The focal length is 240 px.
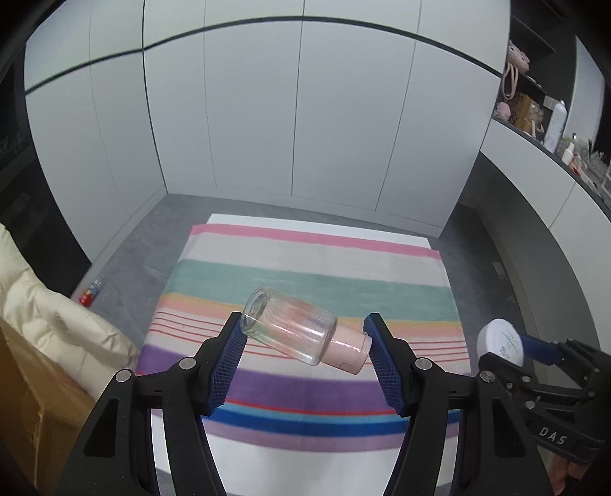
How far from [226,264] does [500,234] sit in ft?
5.82

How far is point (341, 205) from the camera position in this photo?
4.134ft

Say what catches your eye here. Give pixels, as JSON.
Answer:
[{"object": "clear pink-capped bottle", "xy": [302, 331]}]

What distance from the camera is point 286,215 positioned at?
129.4 cm

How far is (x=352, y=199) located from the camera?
3.991 ft

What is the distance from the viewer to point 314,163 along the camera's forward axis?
1.11 meters

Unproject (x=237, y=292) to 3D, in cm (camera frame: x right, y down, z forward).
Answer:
(-11.8, 6.1, 40.0)

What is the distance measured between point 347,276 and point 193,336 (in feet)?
0.97

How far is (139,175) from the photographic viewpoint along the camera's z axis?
1078 millimetres

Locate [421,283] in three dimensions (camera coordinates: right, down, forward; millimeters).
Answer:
(241, 54, 441)

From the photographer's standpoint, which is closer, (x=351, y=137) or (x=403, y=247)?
(x=403, y=247)

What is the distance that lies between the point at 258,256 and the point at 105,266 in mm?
1107

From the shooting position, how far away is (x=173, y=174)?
50.56 inches

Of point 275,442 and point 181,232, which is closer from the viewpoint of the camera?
point 275,442

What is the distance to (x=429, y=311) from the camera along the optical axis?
0.40 metres

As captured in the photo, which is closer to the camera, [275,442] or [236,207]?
[275,442]

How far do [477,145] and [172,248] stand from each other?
1.61 metres

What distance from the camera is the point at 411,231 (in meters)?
1.28
